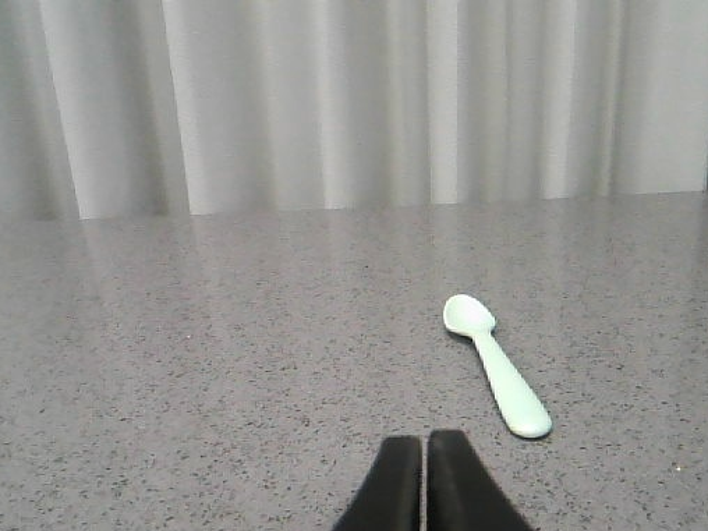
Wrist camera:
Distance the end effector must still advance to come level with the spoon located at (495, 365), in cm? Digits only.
24.7
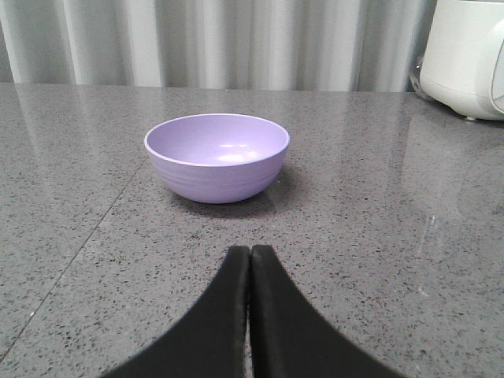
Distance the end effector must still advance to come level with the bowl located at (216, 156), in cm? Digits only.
30.2
